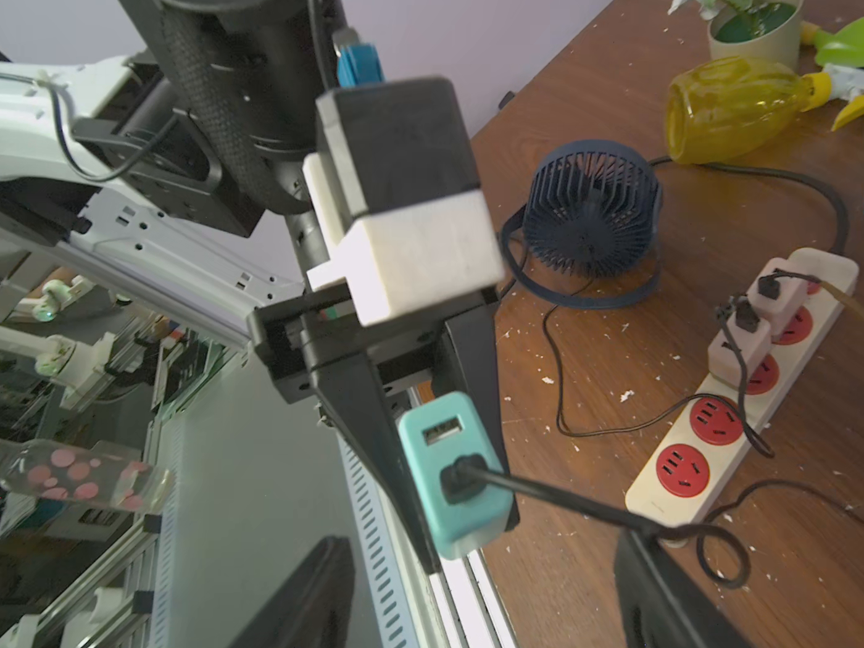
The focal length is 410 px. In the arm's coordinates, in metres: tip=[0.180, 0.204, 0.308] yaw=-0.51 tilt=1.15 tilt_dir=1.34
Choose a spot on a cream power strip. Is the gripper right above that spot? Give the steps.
Cream power strip: pixel (700, 453)
Spot straight below the gripper: (686, 607)
Gap right in the picture ≈ 0.038 m
Gap up in the picture ≈ 0.088 m
Picture right, in the arm's axes = (cos(yaw), sin(yaw)) = (cos(-0.51), sin(-0.51)) = (0.873, -0.488)
Picture up, in the arm's axes = (-sin(yaw), cos(yaw)) = (0.488, 0.873)
Move = gap right × picture right + gap up × picture up = 0.038 × (0.873, -0.488) + 0.088 × (0.488, 0.873) = (0.076, 0.058) m
Goal = tip + move = (0.180, 0.204) + (0.076, 0.058) = (0.256, 0.262) m
Distance to move = √(0.076² + 0.058²) = 0.096 m
Lined up (within 0.02 m)? 0.096 ≥ 0.02, so no
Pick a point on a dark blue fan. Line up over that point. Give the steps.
Dark blue fan: pixel (589, 214)
Spot straight below the gripper: (686, 607)
Gap right in the picture ≈ 0.008 m, ignoring height (the point only appears left of the landing spot because of the viewpoint)
Gap up in the picture ≈ 0.277 m
Picture right, in the arm's axes = (cos(yaw), sin(yaw)) = (cos(-0.51), sin(-0.51)) = (0.873, -0.488)
Picture up, in the arm's axes = (-sin(yaw), cos(yaw)) = (0.488, 0.873)
Move = gap right × picture right + gap up × picture up = 0.008 × (0.873, -0.488) + 0.277 × (0.488, 0.873) = (0.142, 0.238) m
Goal = tip + move = (0.180, 0.204) + (0.142, 0.238) = (0.322, 0.442) m
Distance to move = √(0.142² + 0.238²) = 0.277 m
Lined up to begin with (within 0.02 m)? 0.277 ≥ 0.02, so no
